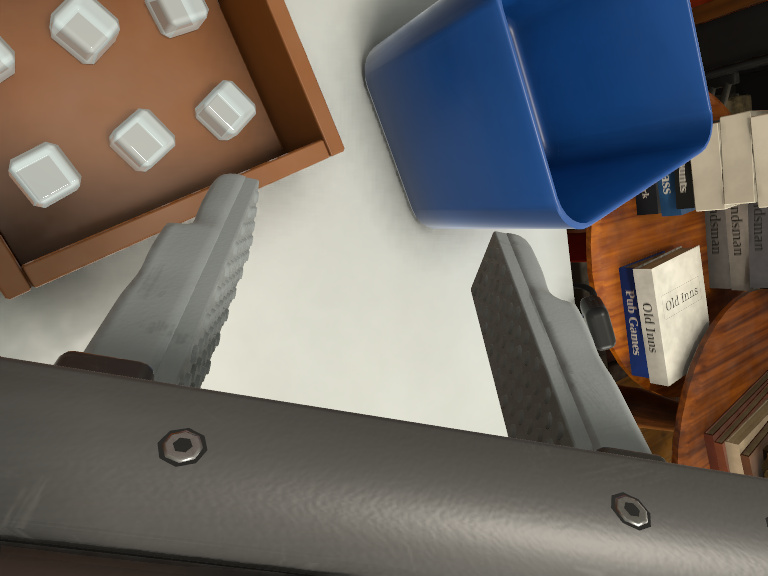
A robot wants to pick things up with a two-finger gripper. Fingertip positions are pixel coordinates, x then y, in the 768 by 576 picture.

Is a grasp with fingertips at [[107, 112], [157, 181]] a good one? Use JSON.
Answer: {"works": true}

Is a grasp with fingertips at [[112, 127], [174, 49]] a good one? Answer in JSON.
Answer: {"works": false, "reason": "finger_hits_object"}

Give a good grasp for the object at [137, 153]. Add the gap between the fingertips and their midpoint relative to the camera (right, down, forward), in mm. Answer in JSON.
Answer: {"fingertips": [[104, 110], [174, 173]], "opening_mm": 50, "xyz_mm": [-145, -86, 337]}

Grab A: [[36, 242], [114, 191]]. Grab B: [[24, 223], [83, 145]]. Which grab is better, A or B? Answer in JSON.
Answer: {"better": "B", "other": "slips"}

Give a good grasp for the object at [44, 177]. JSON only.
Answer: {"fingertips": [[1, 202], [85, 154]]}

